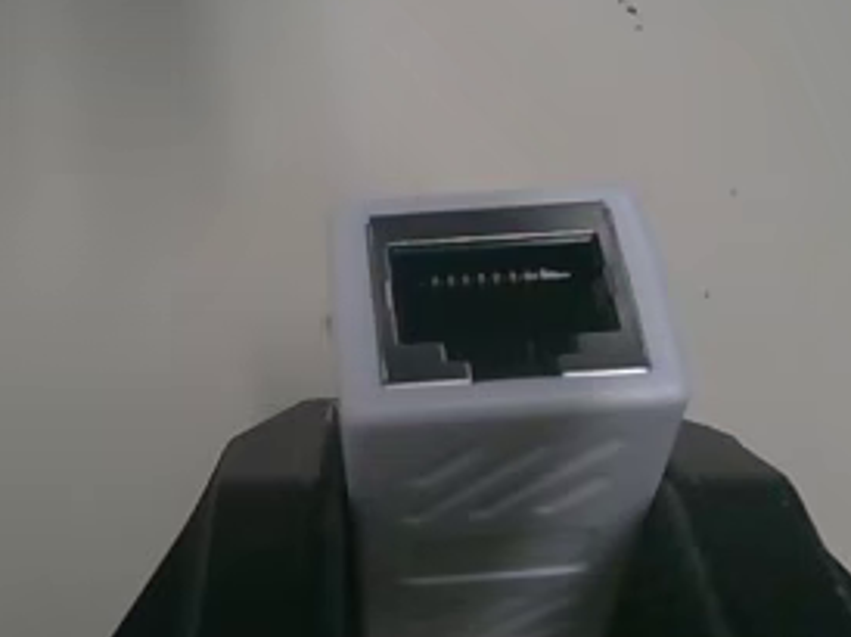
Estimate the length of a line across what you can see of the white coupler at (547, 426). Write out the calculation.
Real size ≈ 2.0 cm
Opposite edges: (344, 437), (682, 419)
Size in pixels = sqrt((682 - 344)^2 + (437 - 419)^2) = 338 px
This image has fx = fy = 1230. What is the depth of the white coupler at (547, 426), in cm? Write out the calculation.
Depth = focal length * real size / size in pixels = 1230 * 2.0 / 338 = 7.3 cm
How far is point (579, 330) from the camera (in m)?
0.078
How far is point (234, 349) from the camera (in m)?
0.111
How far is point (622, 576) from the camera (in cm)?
8.5
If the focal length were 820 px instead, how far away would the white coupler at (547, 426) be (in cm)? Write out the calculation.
Depth = focal length * real size / size in pixels = 820 * 2.0 / 338 = 4.9 cm
